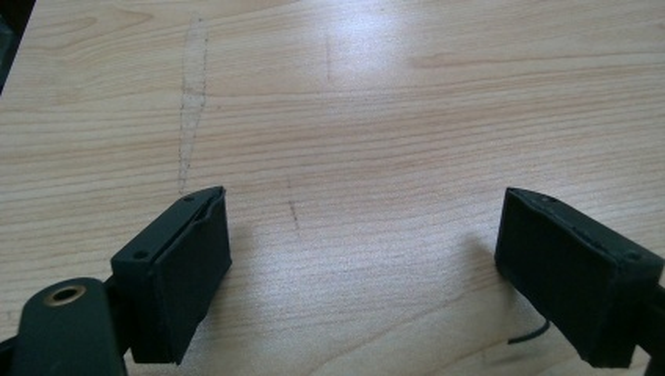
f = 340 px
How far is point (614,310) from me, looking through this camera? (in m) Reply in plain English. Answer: The camera is 0.06m from point (614,310).
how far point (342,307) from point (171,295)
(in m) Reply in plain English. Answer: That's roughly 0.05m.
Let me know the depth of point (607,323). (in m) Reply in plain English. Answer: That's 0.06m.
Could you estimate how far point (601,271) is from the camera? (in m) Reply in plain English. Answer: Its depth is about 0.06m.
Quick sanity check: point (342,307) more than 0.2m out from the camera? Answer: no
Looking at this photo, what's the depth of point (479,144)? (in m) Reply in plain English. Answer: The depth is 0.12m.
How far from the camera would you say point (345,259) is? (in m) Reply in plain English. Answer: I'd estimate 0.10m.
